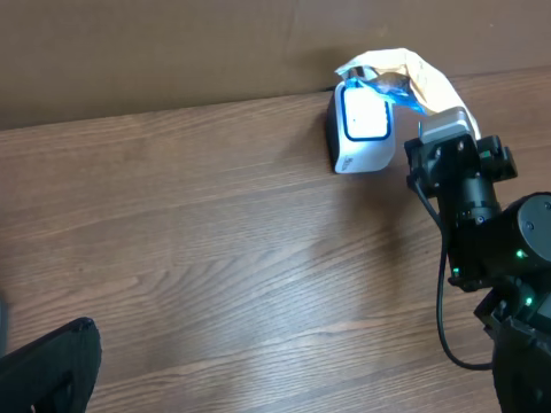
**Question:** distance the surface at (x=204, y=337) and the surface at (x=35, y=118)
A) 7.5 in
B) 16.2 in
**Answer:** B

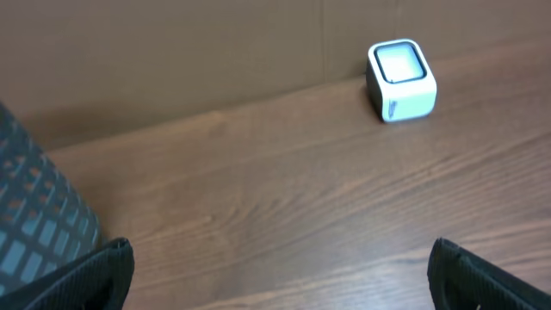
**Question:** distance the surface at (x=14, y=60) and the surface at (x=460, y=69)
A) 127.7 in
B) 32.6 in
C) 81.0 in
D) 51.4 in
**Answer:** B

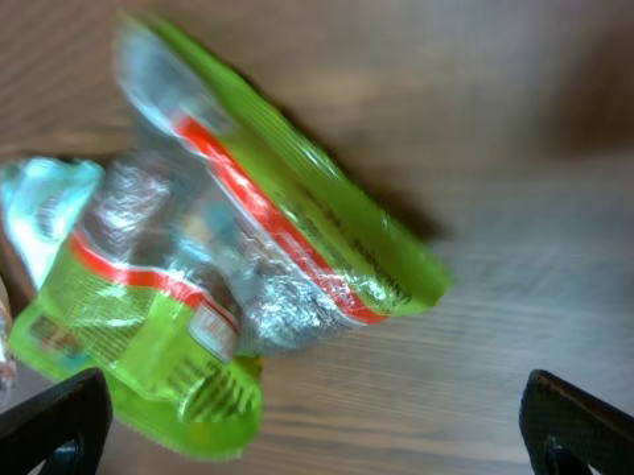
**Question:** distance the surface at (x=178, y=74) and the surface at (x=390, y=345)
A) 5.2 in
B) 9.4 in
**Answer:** A

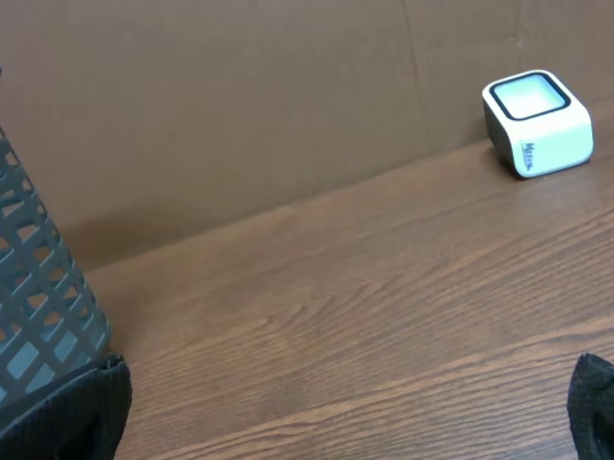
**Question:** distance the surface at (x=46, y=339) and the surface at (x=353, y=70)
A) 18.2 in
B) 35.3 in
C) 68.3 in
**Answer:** A

